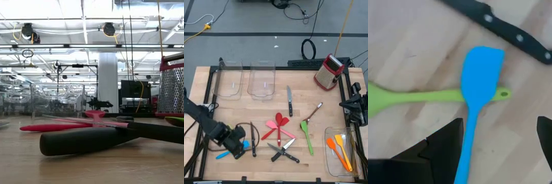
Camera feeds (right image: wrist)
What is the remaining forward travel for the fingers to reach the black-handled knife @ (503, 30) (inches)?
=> 3.5in
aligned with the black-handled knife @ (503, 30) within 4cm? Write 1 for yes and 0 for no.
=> 0
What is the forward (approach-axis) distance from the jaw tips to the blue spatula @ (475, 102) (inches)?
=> 2.9in
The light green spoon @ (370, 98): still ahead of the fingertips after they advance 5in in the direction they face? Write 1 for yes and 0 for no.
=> 0
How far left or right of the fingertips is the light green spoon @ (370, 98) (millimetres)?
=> left 135mm
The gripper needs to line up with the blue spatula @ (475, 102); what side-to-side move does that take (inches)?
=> left 0.8in
